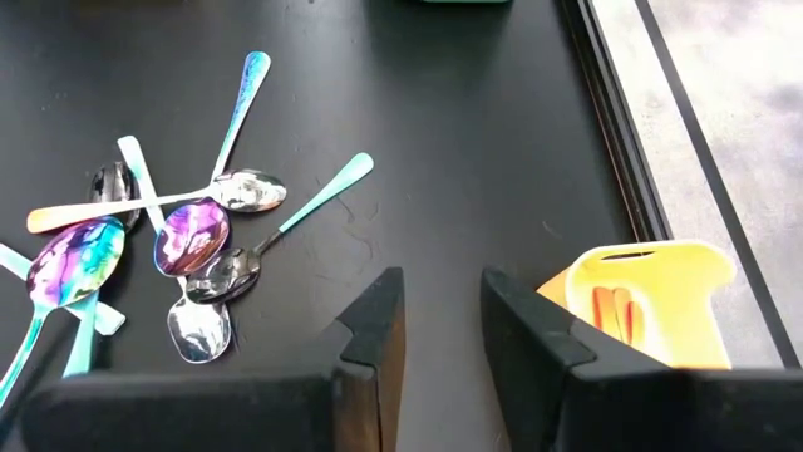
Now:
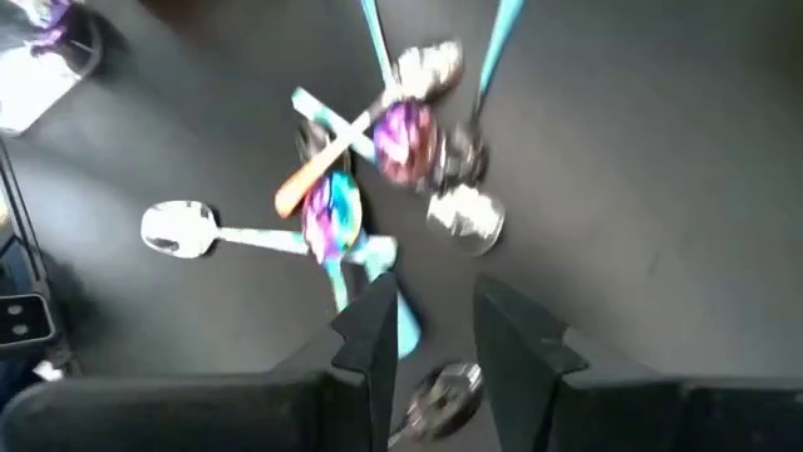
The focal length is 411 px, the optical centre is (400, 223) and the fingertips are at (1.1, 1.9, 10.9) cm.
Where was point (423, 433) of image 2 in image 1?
out of view
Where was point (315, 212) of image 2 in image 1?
[68, 245]
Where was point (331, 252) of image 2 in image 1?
[54, 293]
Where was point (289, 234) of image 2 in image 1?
[18, 255]
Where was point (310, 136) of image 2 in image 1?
[108, 184]
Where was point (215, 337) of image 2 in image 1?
out of view
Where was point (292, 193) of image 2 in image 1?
[60, 216]
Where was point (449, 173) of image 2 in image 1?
[206, 285]
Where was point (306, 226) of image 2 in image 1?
[48, 253]
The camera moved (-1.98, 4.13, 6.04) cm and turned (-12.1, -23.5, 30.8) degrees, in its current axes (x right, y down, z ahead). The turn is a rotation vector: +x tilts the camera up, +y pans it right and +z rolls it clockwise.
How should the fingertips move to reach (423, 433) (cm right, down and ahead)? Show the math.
In image 1: out of view, so can't triangulate
Depth by eye: about 24.7 cm
Right of the camera: about 1.4 cm
Down from the camera: about 12.8 cm
Offset = (right, down, depth) - fingertips = (1.4, 12.8, 24.7) - (1.1, 1.9, 10.9) = (0.3, 10.9, 13.8) cm
Would the fingertips close on that exact spot? no
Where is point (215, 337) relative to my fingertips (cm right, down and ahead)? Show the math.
In image 1: out of view, so can't triangulate
Depth by eye: about 30.9 cm
Right of the camera: about -14.1 cm
Down from the camera: about 8.6 cm
Offset = (right, down, depth) - fingertips = (-14.1, 8.6, 30.9) - (1.1, 1.9, 10.9) = (-15.2, 6.7, 20.0) cm
Would the fingertips close on that exact spot? no
